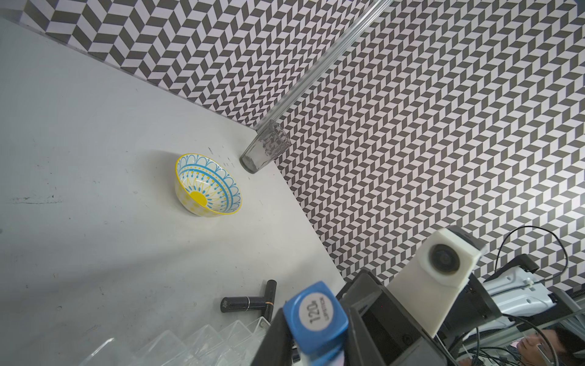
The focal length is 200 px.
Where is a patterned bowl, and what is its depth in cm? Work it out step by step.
Pixel: (206, 187)
Edge pixels: (175, 185), (237, 185)
Size in the image = 237 − 175 = 62 px
Actual size ≈ 11.5 cm
Distance from the camera = focal length × actual size / size in the image = 200 × 11.5 / 62 = 37.1 cm
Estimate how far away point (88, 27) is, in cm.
34.8
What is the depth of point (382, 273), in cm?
72.8
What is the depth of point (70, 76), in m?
0.323
